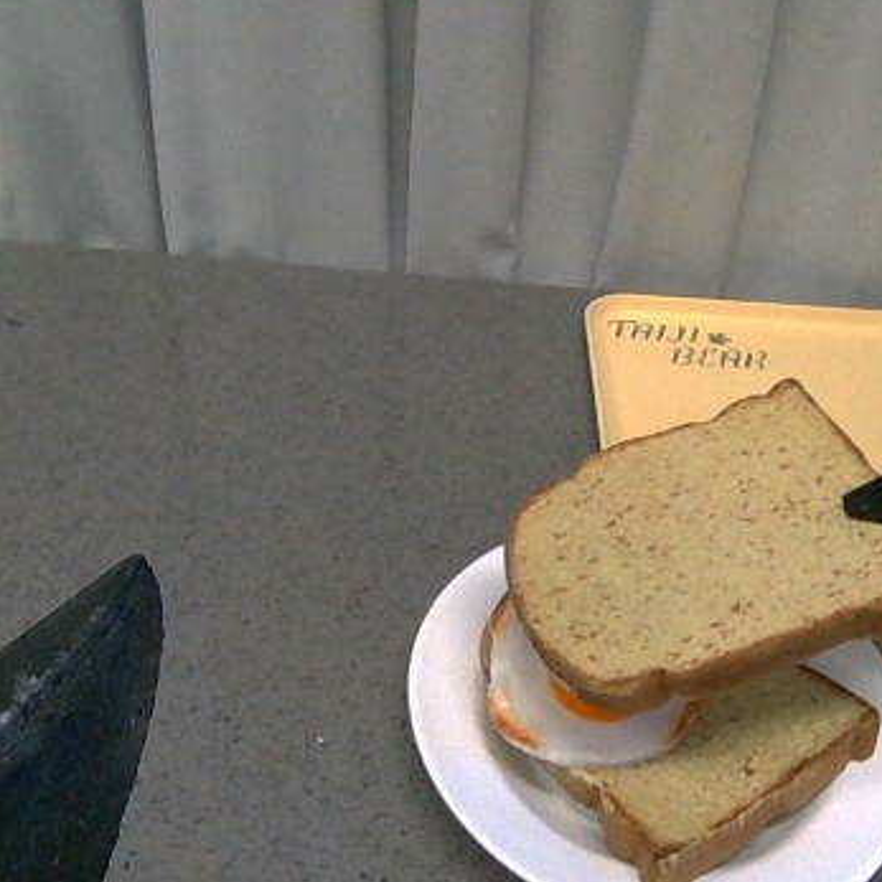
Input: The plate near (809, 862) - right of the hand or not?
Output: yes
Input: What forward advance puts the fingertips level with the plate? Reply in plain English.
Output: To be level with the plate, the gripper must still advance 146mm.
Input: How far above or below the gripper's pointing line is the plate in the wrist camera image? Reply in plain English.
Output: In the wrist view, the vertical jog that puts the tool tip in line with the plate is 245mm down.
